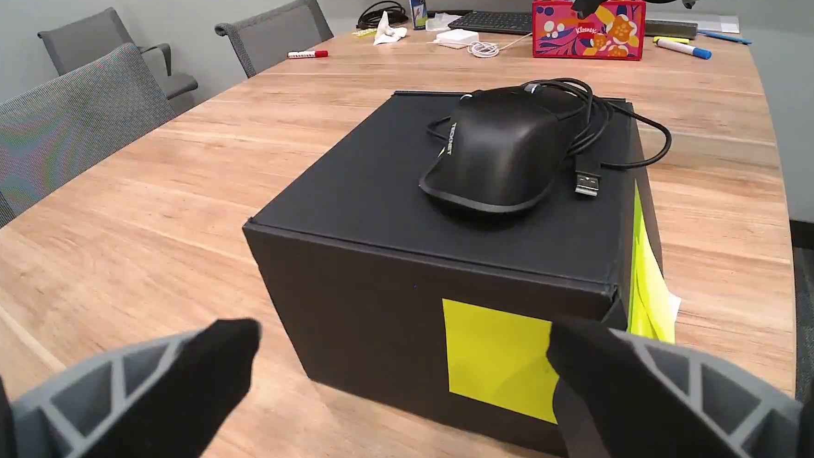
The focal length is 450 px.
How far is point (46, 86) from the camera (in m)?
0.80
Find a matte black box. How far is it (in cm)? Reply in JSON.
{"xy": [359, 257], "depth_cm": 23.5}
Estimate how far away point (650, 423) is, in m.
0.07
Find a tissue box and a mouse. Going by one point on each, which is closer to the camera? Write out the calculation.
Tissue box: at (609, 32), depth ≈ 87.4 cm
Mouse: at (506, 137), depth ≈ 23.3 cm
Compare the depths: 23.3 < 87.4
Answer: mouse
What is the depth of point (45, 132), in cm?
80.3
